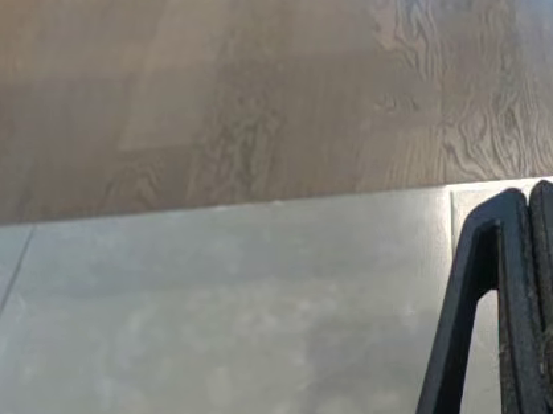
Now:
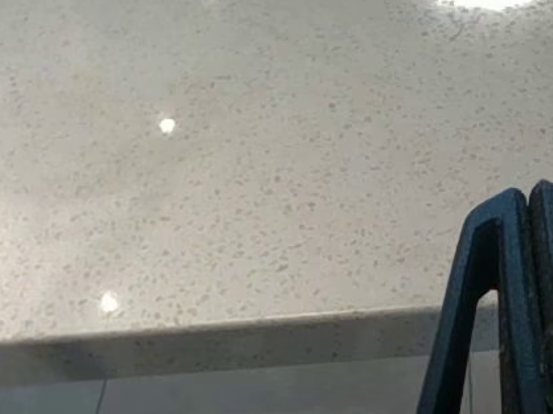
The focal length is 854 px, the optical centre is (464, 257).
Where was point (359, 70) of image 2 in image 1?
out of view
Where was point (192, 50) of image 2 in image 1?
out of view
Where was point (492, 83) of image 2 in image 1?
out of view
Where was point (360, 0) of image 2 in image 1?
out of view
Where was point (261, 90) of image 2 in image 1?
out of view
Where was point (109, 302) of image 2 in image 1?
out of view
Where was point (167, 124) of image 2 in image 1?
out of view
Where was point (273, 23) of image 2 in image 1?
out of view
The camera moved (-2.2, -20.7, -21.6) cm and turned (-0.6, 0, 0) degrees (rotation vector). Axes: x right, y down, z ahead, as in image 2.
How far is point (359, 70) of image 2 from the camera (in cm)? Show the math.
Same point in image 1: out of view, so can't triangulate
Estimated depth ≈ 49.6 cm
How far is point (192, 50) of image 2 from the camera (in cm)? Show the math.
Same point in image 1: out of view, so can't triangulate
Estimated depth ≈ 52.4 cm
